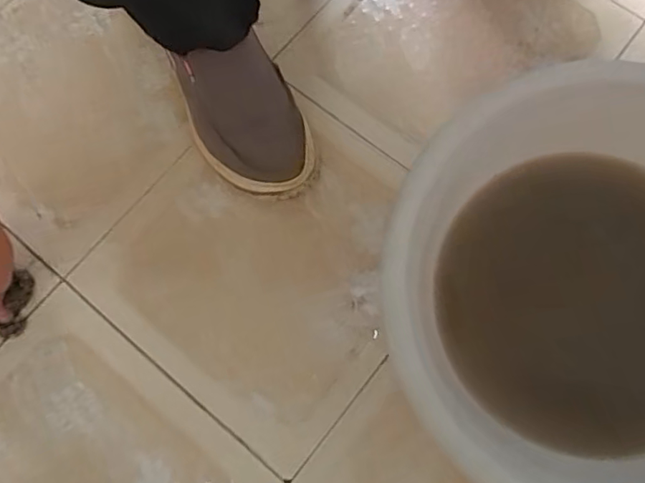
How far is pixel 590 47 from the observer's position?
53.6cm

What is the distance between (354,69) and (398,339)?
1.110ft

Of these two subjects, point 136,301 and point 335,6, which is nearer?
point 136,301

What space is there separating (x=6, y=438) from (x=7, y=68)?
1.312 feet

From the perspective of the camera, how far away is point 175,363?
0.53 meters

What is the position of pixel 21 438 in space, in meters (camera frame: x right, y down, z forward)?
(-0.272, 0.182, 0.547)

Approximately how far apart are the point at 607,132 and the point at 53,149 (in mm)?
587

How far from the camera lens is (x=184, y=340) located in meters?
0.54

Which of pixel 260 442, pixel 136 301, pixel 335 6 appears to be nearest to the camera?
pixel 260 442

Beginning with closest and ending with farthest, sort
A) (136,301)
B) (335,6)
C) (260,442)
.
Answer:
1. (260,442)
2. (136,301)
3. (335,6)

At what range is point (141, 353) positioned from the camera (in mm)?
542

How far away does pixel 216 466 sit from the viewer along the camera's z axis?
1.642 ft

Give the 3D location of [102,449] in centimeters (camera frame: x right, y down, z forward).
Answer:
(-19.6, 18.9, 52.8)

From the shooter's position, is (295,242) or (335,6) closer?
(295,242)

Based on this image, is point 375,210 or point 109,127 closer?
point 375,210

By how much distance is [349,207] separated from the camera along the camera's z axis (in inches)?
21.41

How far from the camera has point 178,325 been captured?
54.1 cm

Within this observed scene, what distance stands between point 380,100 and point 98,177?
0.31 m

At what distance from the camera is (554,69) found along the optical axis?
1.742 feet

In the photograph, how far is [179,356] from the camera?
0.53 meters

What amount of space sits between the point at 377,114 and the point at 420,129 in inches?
2.03

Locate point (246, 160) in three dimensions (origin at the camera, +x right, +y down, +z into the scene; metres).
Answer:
(-0.072, -0.080, 0.539)

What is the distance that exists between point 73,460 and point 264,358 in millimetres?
192
